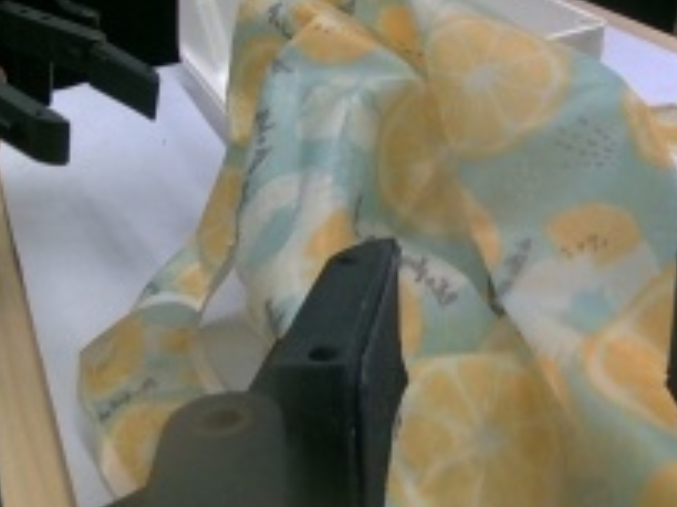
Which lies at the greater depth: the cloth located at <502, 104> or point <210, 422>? The cloth located at <502, 104> is further.
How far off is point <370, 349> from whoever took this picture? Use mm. That's 77 millimeters.
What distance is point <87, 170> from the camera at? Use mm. Somewhere near 509 millimeters.
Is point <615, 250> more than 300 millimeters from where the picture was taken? no
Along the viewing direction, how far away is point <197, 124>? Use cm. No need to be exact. Somewhere near 54 centimeters.
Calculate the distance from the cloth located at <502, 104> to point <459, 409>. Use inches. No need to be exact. Close to 4 inches.
